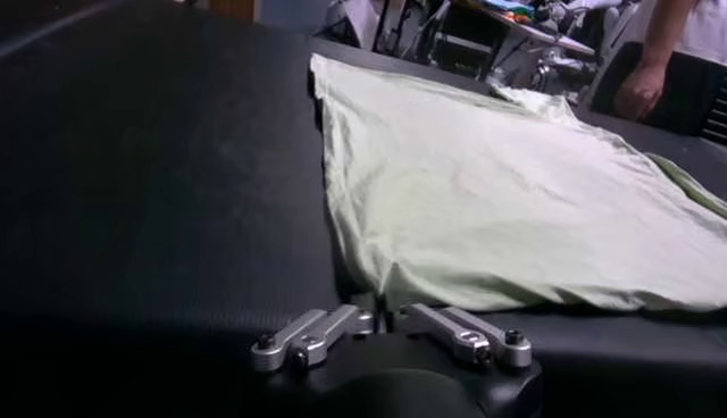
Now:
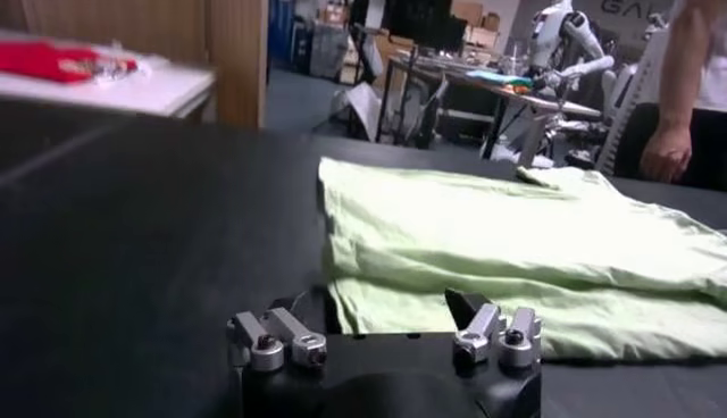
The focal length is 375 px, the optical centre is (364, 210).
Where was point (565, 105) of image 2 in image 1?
[561, 39]
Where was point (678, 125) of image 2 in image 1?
[656, 64]
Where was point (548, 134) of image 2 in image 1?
[541, 70]
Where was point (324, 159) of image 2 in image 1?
[315, 55]
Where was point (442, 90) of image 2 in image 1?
[443, 11]
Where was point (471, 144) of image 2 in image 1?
[466, 75]
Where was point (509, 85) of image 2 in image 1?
[510, 12]
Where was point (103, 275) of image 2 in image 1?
[135, 120]
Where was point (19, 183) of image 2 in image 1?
[44, 41]
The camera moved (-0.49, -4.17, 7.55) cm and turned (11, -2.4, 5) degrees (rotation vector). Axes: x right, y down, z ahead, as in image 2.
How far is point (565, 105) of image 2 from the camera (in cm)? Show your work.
Same point in image 1: (561, 39)
Lens distortion: small
Corrected for the turn = (561, 39) rotated by (-11, 2.4, -5) degrees = (555, 101)
Disparity in x = 555 − 565 = -10 px
Pixels from centre = 555 − 364 = 191 px
Depth = (focal length × move right − pixels from centre × move ahead) ÷ disparity = (375 × (-0.49) − 191 × 7.55) ÷ (-10) = (-183.75 − 1442.05) ÷ (-10) = -1625.8 ÷ (-10) = 162.6 cm
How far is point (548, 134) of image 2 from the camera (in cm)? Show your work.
Same point in image 1: (541, 70)
Lens distortion: small
Corrected for the turn = (541, 70) rotated by (-11, 2.4, -5) degrees = (541, 131)
Disparity in x = 541 − 548 = -7 px, too small to triangulate
Depth by eye ≈ 207.1 cm
